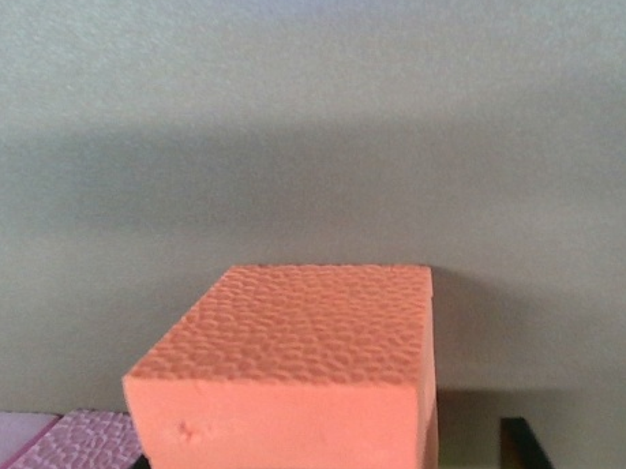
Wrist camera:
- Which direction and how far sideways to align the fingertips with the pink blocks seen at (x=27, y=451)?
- 10.2 centimeters to the left.
